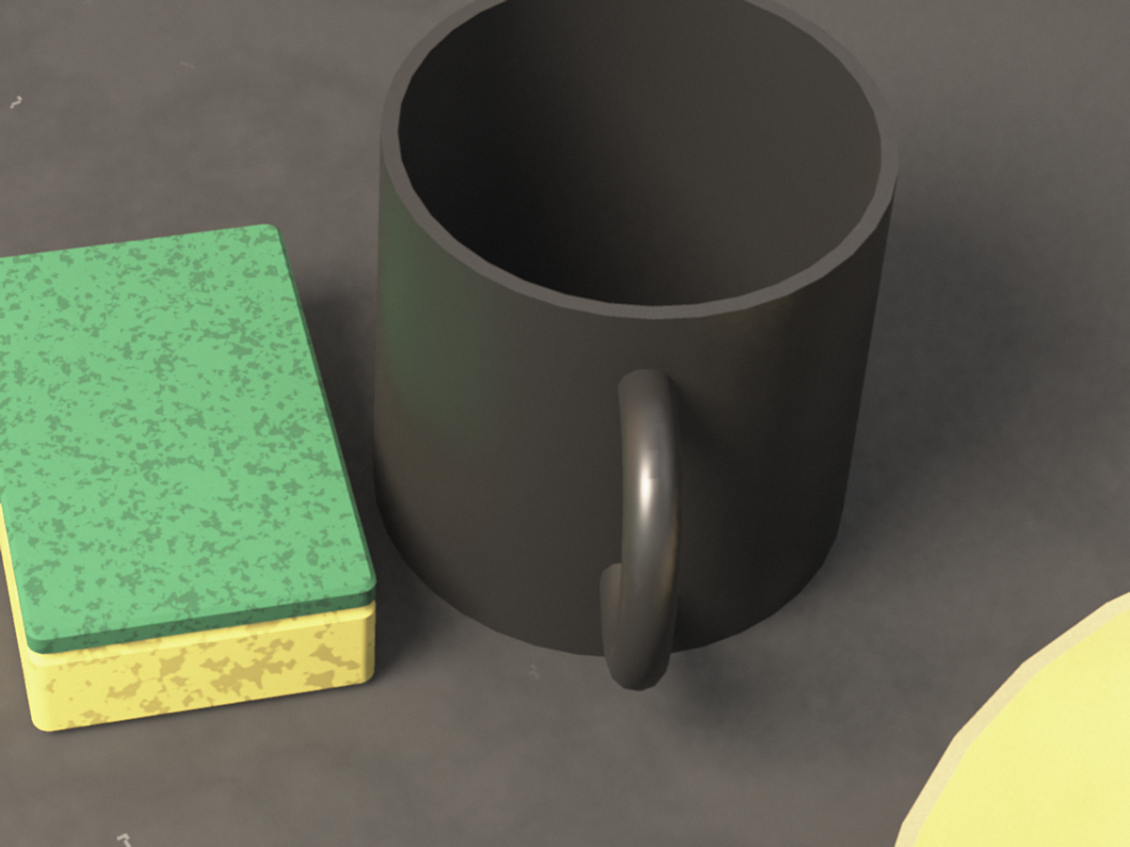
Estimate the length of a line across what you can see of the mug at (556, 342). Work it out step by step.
Actual span ≈ 8.9 cm
Edges: (375, 338), (868, 349)
Span in pixels = √((868 − 375)² + (349 − 338)²) = 493 px
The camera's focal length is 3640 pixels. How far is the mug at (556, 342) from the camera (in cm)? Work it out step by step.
Depth = focal length × actual span ÷ span in pixels = 3640 × 8.9 ÷ 493 = 65.7 cm
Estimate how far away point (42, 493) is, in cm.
65.2
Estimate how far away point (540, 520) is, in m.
0.65
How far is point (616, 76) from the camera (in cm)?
68.2
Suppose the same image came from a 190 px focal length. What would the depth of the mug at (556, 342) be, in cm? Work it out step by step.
Depth = focal length × actual span ÷ span in pixels = 190 × 8.9 ÷ 493 = 3.4 cm
